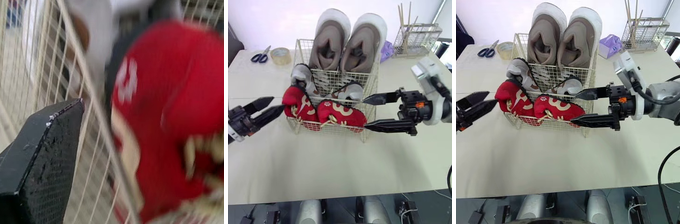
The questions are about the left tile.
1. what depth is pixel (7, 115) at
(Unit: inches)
11.7
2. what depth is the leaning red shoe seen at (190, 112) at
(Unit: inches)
4.6
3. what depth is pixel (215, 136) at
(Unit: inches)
4.9
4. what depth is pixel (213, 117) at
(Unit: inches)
4.5
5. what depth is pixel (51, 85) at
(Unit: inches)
7.9
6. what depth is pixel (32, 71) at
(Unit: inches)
8.9
